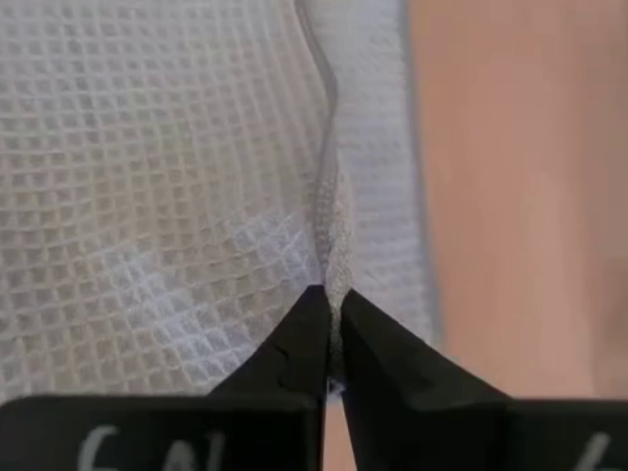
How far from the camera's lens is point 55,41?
0.145 metres

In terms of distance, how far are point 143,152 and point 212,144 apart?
2.6 cm

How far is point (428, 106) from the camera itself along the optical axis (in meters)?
0.212

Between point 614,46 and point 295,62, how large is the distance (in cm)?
20.4

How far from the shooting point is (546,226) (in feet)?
0.749

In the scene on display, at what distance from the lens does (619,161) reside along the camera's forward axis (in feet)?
0.820

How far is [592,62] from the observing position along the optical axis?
250 millimetres

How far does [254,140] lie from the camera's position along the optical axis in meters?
0.170

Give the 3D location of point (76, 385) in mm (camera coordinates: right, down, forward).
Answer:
(-76, 48, 132)

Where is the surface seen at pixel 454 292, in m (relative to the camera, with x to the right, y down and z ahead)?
(0.067, 0.027, 0.207)

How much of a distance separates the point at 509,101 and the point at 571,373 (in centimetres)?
14.5

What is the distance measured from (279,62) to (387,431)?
149 mm

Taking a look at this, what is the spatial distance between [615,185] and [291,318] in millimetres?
245

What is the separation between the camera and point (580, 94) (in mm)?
245

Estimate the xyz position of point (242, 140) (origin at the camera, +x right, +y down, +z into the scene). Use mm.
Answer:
(-29, -38, 169)

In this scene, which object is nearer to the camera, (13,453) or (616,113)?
(13,453)

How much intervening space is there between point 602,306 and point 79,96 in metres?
0.270

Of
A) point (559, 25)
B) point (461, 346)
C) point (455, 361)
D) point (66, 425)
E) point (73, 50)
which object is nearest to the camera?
point (66, 425)

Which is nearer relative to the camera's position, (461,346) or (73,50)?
(73,50)

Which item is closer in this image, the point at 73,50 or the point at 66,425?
the point at 66,425

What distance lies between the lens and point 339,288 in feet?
0.333

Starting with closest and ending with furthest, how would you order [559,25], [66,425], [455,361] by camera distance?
[66,425]
[455,361]
[559,25]

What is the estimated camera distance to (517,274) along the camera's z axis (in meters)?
0.220
